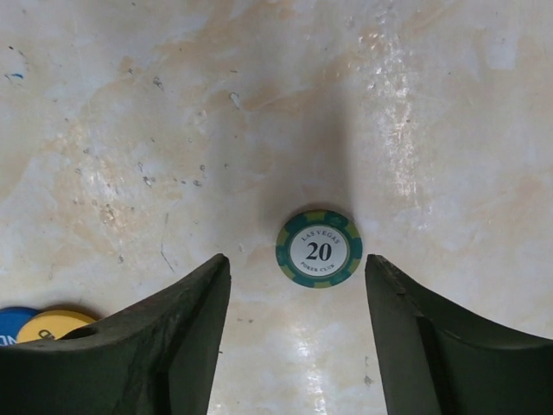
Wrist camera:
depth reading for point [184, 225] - 6.8 in
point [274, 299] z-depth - 7.3 in
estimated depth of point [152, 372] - 2.9 in
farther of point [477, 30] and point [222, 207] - Point [222, 207]
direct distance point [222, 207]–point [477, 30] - 4.9 in
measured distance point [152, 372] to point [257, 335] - 5.0 in
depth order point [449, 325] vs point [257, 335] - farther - Point [257, 335]
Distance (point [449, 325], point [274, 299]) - 4.7 in
